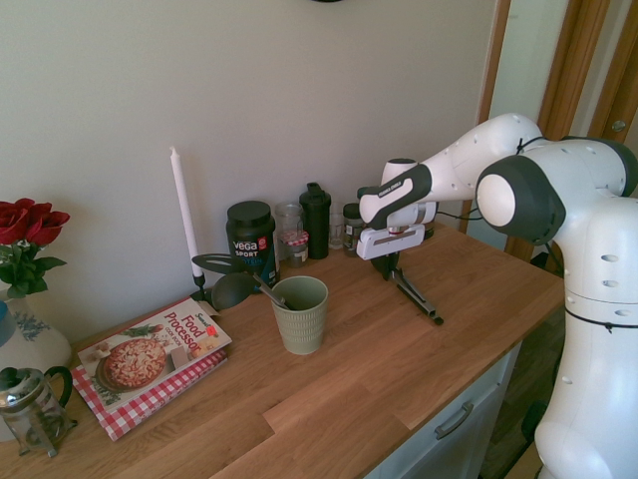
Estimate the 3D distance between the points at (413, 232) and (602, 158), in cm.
58.4
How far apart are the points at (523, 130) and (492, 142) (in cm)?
4.2
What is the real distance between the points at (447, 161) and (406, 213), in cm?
20.5
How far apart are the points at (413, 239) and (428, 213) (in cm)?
20.3
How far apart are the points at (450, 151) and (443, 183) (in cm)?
5.5
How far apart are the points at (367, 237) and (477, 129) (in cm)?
43.1
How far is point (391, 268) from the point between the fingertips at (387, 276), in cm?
2.9
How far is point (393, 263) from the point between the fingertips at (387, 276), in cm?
5.0
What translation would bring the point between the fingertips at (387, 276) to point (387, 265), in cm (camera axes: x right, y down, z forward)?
-0.7, -3.4, -3.8
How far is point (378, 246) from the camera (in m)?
1.022
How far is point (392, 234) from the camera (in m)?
1.014
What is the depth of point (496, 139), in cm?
56.5
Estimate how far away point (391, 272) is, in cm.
111.0
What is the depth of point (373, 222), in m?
0.860
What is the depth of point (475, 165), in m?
0.607
